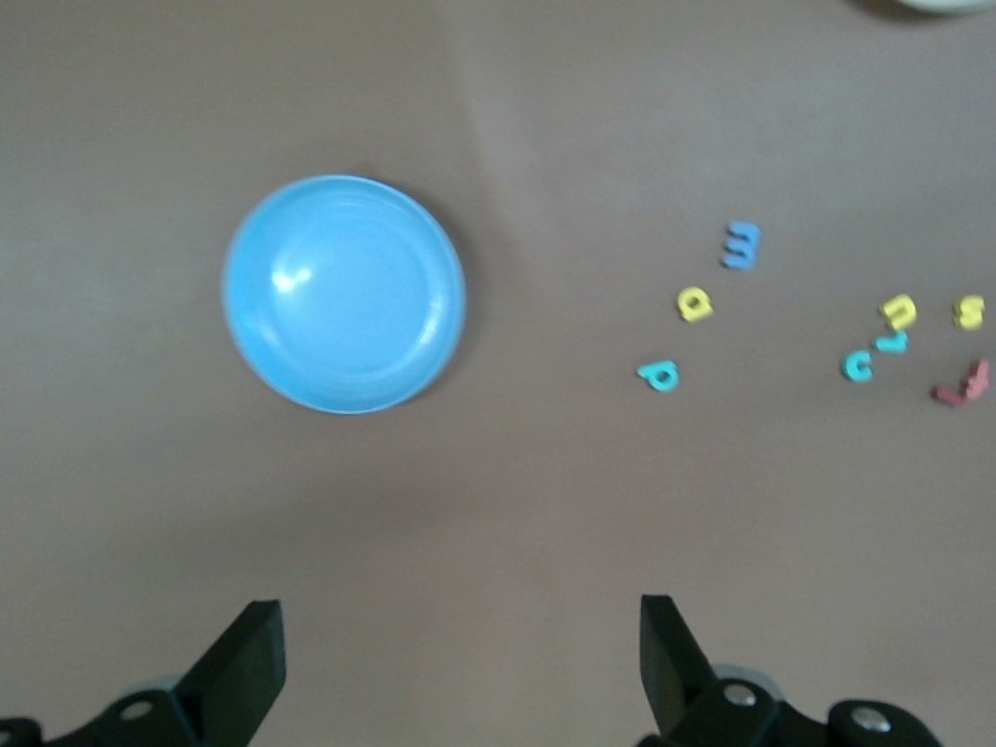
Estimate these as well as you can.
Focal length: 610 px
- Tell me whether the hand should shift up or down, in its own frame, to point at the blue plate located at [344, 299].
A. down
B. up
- B
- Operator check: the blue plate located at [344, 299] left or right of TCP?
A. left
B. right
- A
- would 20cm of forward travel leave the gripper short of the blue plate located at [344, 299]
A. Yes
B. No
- A
